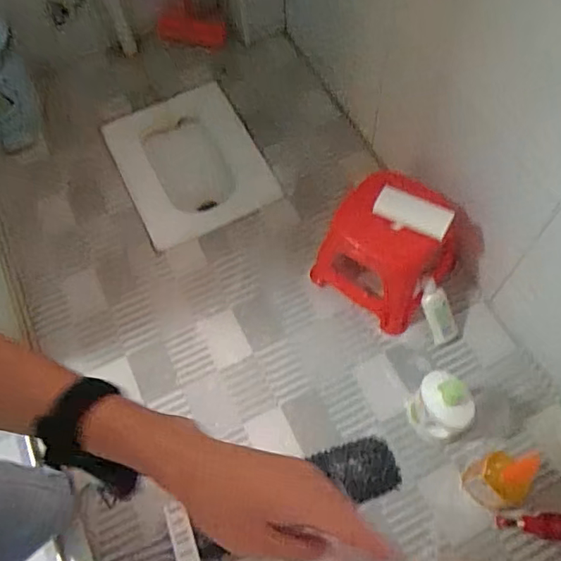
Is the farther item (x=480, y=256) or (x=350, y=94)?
(x=350, y=94)

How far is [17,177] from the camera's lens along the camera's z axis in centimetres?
160.5

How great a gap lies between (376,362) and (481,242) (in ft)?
1.29

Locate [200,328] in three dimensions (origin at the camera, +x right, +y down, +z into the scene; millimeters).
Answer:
(-214, 129, 1410)

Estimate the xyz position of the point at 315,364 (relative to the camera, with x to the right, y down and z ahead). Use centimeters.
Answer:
(8.9, 21.4, 135.0)

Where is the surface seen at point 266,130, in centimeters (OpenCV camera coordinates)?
(-4.7, -48.9, 172.2)

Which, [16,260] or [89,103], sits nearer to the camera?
[16,260]

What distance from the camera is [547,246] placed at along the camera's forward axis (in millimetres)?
1195

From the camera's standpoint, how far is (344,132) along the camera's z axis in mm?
1579

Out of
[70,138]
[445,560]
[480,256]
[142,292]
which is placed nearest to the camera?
[445,560]

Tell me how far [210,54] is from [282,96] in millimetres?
406

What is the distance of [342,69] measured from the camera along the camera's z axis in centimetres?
146.7

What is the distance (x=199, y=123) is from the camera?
183.3 centimetres

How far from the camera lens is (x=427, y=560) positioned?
1.13 m

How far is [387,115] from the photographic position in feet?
4.85

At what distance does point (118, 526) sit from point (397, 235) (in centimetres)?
91.0

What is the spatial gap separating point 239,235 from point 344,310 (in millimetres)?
395

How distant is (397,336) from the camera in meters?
1.36

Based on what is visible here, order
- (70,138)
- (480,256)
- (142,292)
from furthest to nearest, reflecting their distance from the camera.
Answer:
(70,138)
(142,292)
(480,256)

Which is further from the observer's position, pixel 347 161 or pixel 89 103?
pixel 89 103

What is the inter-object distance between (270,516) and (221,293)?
1.16m

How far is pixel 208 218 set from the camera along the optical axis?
1.60m

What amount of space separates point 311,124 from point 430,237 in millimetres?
620
